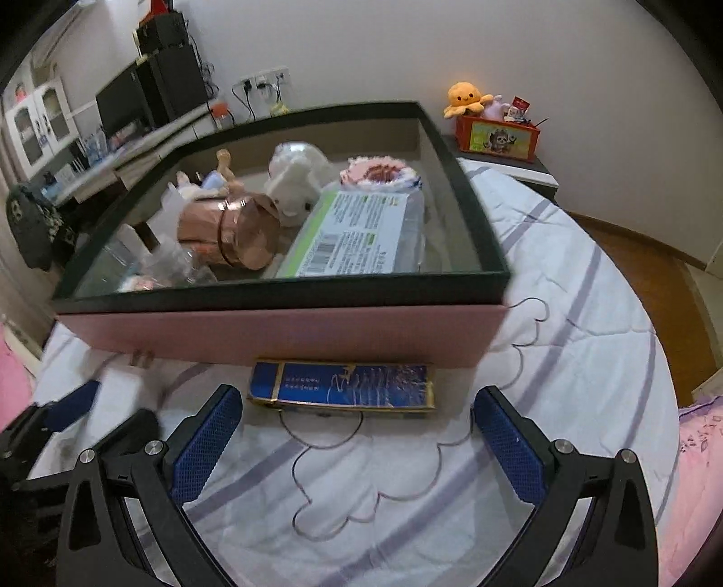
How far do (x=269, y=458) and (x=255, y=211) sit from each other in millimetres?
127

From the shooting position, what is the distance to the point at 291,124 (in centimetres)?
23.1

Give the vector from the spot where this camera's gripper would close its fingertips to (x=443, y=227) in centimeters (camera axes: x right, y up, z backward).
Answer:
(5.3, 8.7, -3.0)

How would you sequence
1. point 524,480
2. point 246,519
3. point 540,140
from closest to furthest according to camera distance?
point 524,480, point 246,519, point 540,140

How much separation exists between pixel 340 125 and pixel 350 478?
0.927ft

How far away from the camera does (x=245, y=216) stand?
13.5 cm

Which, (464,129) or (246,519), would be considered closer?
(246,519)

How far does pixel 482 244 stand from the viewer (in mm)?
94

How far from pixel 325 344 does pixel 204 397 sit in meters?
0.08

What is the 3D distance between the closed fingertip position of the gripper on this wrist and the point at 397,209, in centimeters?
8.9

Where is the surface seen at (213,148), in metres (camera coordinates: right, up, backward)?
(-0.160, 0.181, -0.244)

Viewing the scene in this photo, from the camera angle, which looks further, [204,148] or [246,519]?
[204,148]

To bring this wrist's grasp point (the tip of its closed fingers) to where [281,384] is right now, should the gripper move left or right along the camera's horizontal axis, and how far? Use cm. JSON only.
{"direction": "left", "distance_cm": 3.2}

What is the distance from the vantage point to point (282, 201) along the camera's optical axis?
0.16 m

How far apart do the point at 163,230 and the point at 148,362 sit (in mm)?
83

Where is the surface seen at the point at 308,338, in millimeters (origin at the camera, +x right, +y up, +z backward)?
(-17, -10, -100)

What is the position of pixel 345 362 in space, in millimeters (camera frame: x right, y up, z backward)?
(-4, -22, -113)

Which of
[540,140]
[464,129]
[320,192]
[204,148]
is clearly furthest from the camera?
[540,140]

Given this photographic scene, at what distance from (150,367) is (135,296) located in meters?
0.07

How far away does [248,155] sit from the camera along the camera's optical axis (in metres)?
0.25

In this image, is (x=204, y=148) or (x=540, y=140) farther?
(x=540, y=140)

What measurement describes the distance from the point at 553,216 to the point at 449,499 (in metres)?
0.21

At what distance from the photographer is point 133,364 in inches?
5.08

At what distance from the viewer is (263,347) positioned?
0.360ft

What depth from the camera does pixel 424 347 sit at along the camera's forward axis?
10.1 cm

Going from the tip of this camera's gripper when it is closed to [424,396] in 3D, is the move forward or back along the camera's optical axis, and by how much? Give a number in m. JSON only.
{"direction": "back", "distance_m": 0.029}

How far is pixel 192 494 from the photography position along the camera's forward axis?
0.198 ft
